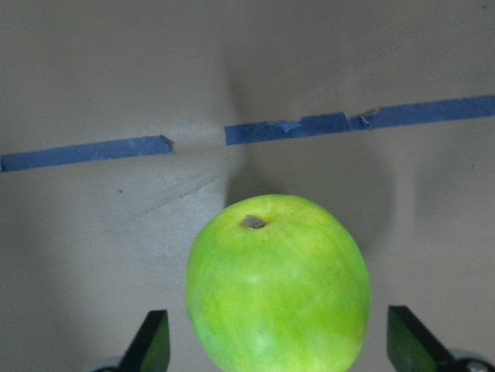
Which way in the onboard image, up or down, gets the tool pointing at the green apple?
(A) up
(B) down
A
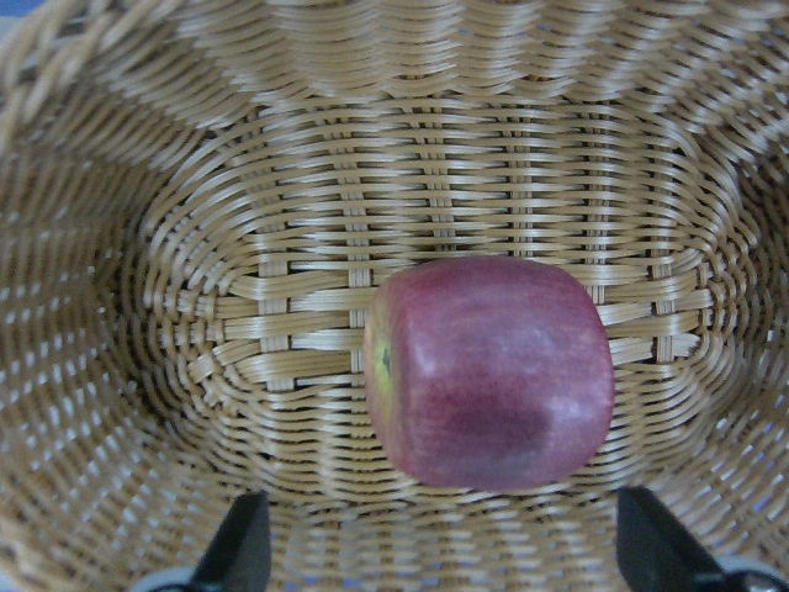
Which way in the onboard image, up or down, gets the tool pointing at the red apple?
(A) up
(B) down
A
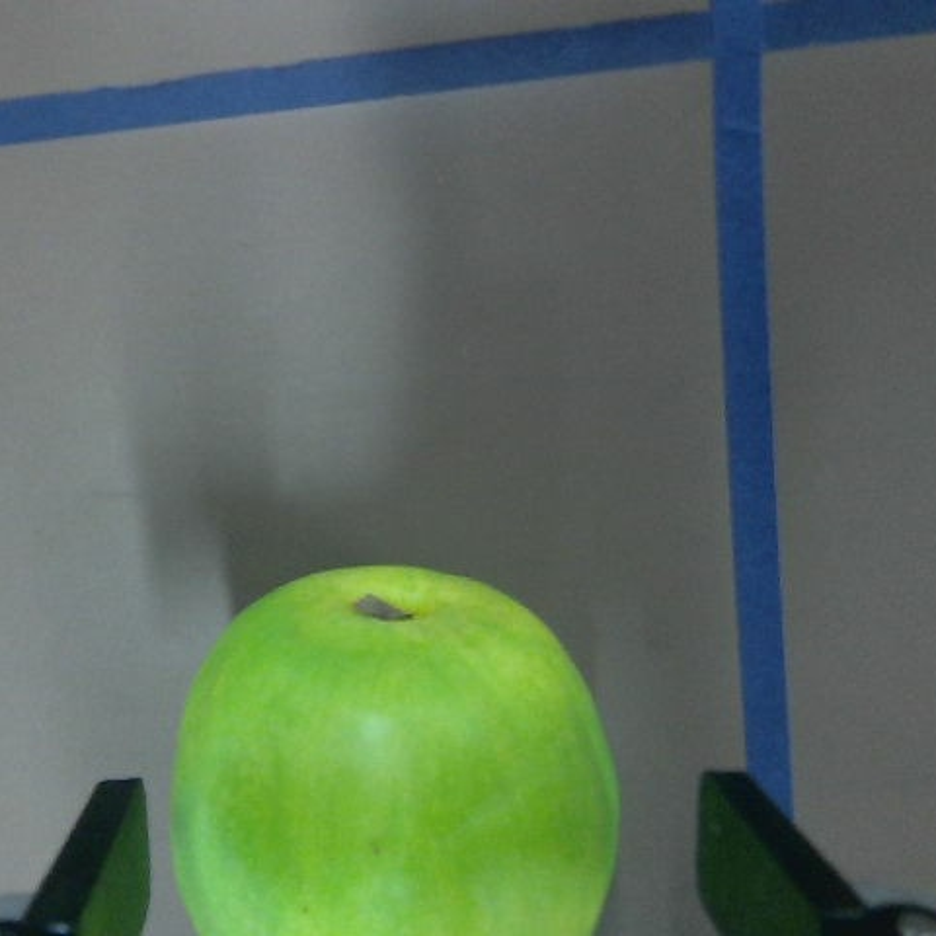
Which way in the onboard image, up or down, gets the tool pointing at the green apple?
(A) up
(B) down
A
